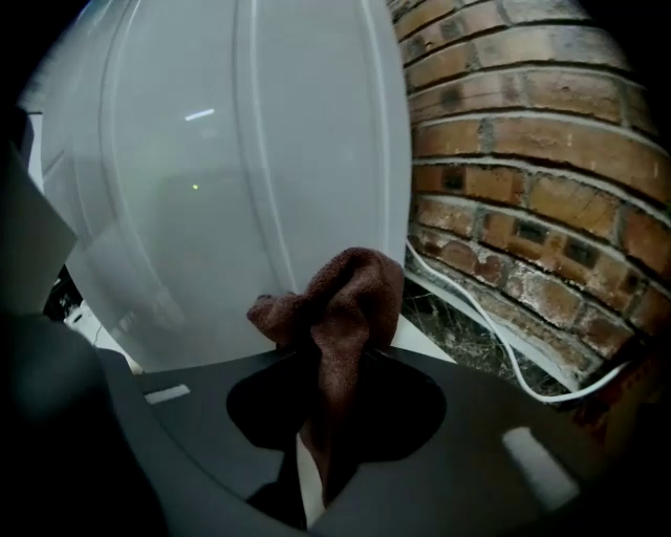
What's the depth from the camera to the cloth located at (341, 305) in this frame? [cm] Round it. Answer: 9 cm
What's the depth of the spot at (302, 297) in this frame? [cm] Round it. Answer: 9 cm
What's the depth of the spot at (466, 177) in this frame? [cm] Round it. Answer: 17 cm
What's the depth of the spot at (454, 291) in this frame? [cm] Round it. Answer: 24 cm
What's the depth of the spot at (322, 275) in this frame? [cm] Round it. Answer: 10 cm
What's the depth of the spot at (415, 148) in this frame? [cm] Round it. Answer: 23 cm
